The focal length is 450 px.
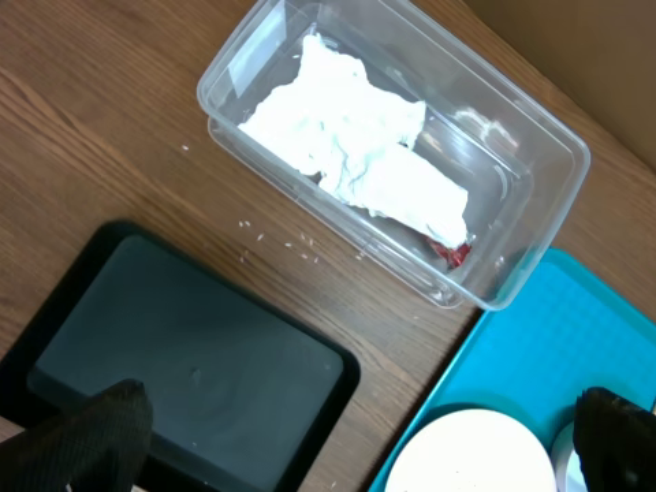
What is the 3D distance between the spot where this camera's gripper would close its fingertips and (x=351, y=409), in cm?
37.8

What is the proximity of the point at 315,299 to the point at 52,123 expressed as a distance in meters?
0.301

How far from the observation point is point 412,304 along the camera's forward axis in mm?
466

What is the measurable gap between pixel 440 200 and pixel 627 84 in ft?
0.811

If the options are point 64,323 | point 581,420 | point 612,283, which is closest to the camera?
point 581,420

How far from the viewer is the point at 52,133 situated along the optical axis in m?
0.440

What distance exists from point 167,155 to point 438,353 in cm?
34.2

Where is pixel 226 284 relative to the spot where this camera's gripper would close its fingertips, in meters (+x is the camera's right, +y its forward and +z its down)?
(-0.106, 0.349, 0.004)

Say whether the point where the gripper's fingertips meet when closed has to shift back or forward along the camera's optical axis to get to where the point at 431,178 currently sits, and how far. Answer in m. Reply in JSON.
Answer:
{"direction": "forward", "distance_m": 0.325}

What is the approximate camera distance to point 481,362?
0.467 metres

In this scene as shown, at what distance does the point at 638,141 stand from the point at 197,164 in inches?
19.80

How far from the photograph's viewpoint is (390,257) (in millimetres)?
462

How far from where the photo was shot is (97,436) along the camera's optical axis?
8.0 cm

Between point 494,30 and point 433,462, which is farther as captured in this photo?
point 494,30

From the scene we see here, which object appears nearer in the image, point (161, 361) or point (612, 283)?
point (161, 361)

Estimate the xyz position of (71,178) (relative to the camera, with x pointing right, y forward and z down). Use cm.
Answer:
(-24.1, 43.8, -6.4)

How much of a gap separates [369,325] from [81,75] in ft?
1.230

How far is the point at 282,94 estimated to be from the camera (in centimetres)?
45.3

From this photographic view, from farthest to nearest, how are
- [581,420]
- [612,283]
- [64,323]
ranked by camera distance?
[612,283] > [64,323] > [581,420]

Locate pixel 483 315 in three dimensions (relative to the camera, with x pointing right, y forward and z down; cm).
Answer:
(16.7, 46.3, 7.4)

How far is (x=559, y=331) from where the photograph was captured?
48.2 centimetres

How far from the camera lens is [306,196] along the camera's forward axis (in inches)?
17.82

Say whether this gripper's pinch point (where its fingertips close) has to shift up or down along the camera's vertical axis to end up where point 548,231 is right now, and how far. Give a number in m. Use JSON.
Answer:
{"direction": "up", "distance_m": 0.047}

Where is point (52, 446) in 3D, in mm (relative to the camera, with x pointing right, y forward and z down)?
(-41, 70, 30)

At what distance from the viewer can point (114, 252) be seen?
434mm

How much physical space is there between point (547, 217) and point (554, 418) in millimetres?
234

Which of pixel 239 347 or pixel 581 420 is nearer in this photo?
pixel 581 420
